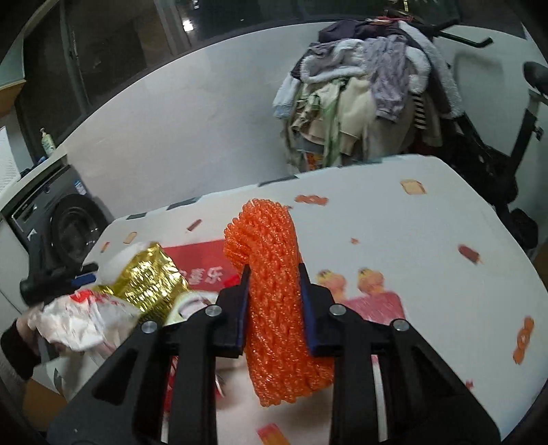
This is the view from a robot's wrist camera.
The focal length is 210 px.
(1) Does point (x=314, y=124) fall at a range of less than 40 centimetres from the camera?
A. Yes B. No
Solution: B
(2) What depth does the camera see point (x=161, y=205) at?
A. 116 centimetres B. 221 centimetres
Solution: A
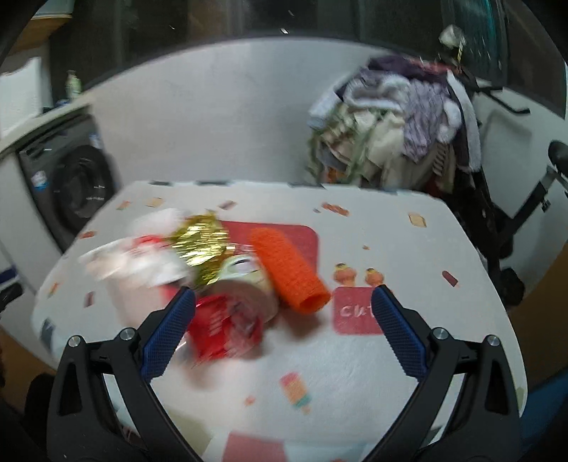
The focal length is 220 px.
(3) Does point (x=137, y=344) fall at a range of less than 12 centimetres from the camera?
A. Yes B. No
Solution: A
(4) What depth does the camera see point (x=173, y=237) at?
A. 27 centimetres B. 50 centimetres
Solution: A
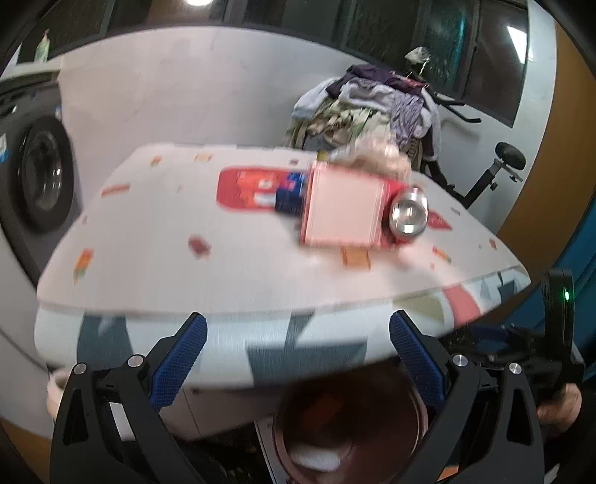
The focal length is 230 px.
(5) Does point (x=355, y=160) fall at a range of less than 15 centimetres from the camera?
A. No B. Yes
Solution: A
(6) What depth does the camera see point (x=156, y=164) at?
A. 41 centimetres B. 22 centimetres
Solution: A
